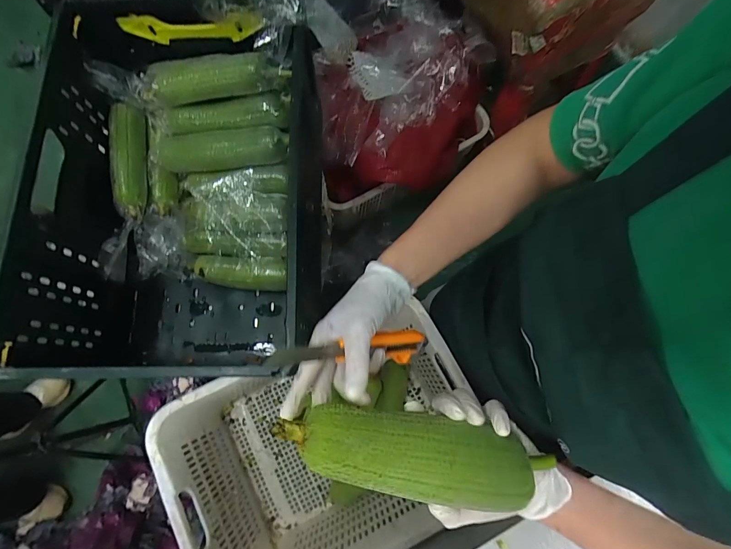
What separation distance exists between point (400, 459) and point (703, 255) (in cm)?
22.2

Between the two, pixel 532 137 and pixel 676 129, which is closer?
pixel 676 129

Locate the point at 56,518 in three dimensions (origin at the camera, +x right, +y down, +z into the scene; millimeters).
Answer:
(-867, 683, 969)

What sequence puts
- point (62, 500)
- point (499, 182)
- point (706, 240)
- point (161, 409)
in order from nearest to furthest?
point (706, 240) < point (499, 182) < point (161, 409) < point (62, 500)

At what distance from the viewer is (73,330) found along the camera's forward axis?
1.724 feet

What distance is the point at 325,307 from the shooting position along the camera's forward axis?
1032 millimetres

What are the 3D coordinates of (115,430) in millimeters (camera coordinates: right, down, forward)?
(-739, 458, 1029)

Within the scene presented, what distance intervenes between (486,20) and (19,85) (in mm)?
1395

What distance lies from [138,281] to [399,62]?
68.1 cm

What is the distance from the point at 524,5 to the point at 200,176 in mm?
615

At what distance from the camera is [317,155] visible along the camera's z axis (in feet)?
2.773

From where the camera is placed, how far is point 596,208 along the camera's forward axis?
26.2 centimetres

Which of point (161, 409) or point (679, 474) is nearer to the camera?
point (679, 474)

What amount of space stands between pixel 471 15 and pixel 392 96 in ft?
0.644

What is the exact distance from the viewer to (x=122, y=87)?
1.866 feet

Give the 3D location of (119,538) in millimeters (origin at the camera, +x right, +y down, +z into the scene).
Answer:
(-677, 723, 957)

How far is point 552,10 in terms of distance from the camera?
61.2 cm

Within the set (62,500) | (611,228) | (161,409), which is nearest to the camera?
(611,228)

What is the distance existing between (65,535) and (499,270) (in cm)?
134.9

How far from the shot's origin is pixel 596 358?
261 mm

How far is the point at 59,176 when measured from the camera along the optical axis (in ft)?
1.668

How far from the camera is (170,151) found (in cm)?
60.7

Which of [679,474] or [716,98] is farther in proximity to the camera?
[679,474]
